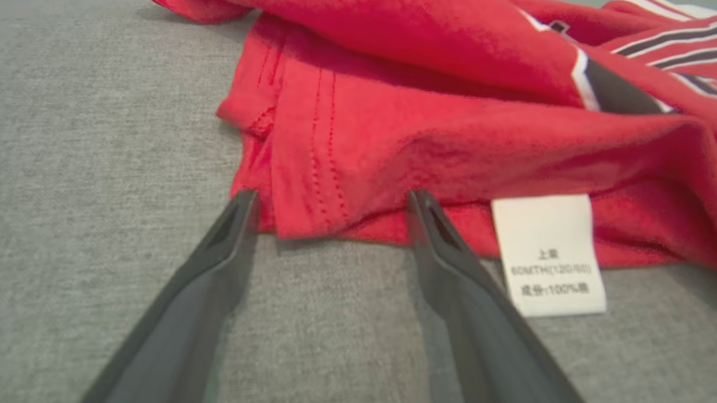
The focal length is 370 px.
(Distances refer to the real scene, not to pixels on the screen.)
Q: Estimate the distance that separates point (x=323, y=83) and point (x=57, y=278). A rough figure will do.
A: Roughly 10 centimeters
Q: Please determine how far apart point (x=318, y=363) and point (x=50, y=45) are. A rough figure will do.
A: Roughly 16 centimeters
Q: From the camera's point of view, which is nearer: point (x=122, y=84) or point (x=57, y=278)?
A: Point (x=57, y=278)
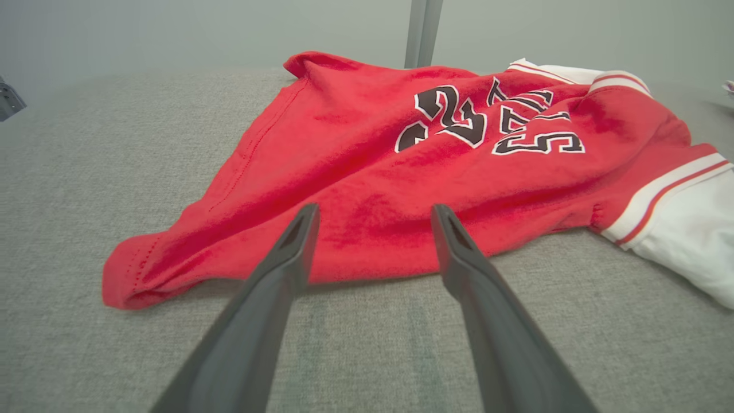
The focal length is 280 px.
Q: Estimate the distance that separates point (x=601, y=275) and point (x=371, y=80). A rough figure will do.
A: Roughly 24 centimeters
Q: Please determine how far apart point (x=623, y=254) and point (x=316, y=297) are. A rough figure will do.
A: Roughly 18 centimeters
Q: From the camera's point of view, which is nearer: point (x=316, y=297) or point (x=371, y=80)?
A: Point (x=316, y=297)
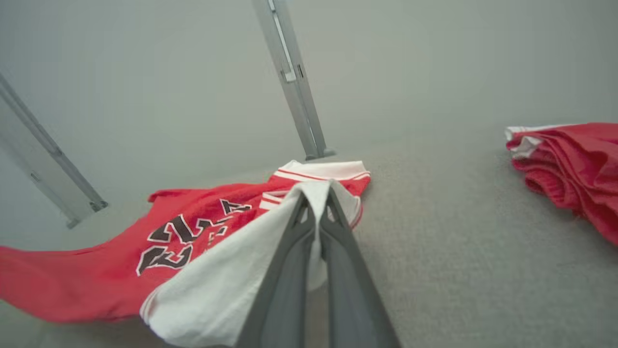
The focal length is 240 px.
Q: Estimate the distance that separates point (x=512, y=324) and point (x=100, y=179). A rough figure will do.
A: Roughly 123 centimeters
Q: Please determine how far apart point (x=187, y=43) and point (x=429, y=124) are. A rough figure will do.
A: Roughly 68 centimeters
Q: From the camera's point of view, which is nearer: point (x=187, y=43) or point (x=512, y=324)?
A: Point (x=512, y=324)
